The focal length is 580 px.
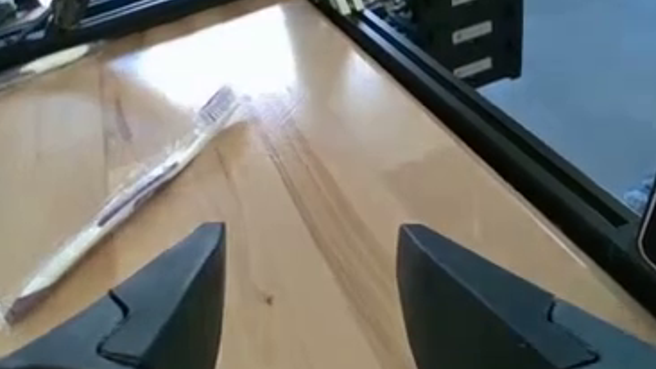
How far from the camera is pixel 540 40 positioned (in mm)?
2003

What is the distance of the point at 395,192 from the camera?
0.956 ft

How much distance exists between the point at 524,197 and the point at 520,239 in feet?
0.110

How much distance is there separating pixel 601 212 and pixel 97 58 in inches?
15.69

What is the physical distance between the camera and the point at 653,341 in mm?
216

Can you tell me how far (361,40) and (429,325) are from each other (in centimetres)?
36.4

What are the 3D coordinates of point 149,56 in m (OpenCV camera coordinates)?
(-0.148, -0.106, 0.463)

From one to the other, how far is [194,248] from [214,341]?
0.015 meters

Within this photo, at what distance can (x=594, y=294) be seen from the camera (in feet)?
0.761

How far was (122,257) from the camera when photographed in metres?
0.282

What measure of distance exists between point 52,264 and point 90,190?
0.067 metres

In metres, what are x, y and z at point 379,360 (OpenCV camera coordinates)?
(0.018, 0.064, 0.221)

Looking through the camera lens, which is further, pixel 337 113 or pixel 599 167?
pixel 599 167

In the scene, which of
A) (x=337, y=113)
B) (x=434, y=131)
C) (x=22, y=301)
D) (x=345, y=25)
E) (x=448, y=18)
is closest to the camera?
(x=22, y=301)

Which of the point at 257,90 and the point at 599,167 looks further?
the point at 599,167

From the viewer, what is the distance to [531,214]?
0.269 m

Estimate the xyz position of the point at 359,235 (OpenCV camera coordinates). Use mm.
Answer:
(13, 23, 271)

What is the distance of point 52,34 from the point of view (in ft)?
1.576

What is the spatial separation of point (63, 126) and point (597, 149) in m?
1.428

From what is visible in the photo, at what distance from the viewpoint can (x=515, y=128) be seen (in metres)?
0.311

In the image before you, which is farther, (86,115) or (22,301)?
(86,115)

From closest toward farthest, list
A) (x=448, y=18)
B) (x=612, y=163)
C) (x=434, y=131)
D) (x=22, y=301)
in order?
1. (x=22, y=301)
2. (x=434, y=131)
3. (x=448, y=18)
4. (x=612, y=163)

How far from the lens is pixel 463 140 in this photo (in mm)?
329
